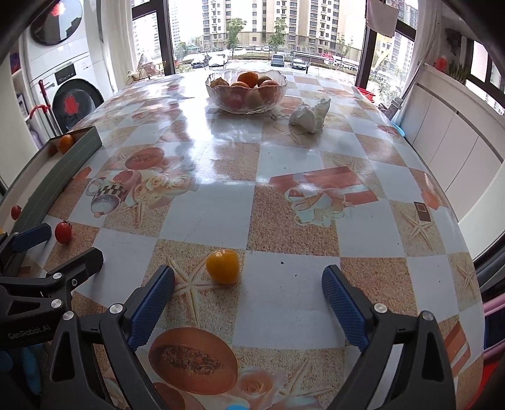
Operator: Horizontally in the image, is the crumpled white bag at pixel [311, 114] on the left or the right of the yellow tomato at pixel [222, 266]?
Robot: right
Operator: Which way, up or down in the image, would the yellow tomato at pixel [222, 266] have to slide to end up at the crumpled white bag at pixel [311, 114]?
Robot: up
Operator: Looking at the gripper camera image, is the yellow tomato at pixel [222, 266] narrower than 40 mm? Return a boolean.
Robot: true
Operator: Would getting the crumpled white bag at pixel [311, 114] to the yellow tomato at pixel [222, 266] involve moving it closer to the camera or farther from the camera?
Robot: closer
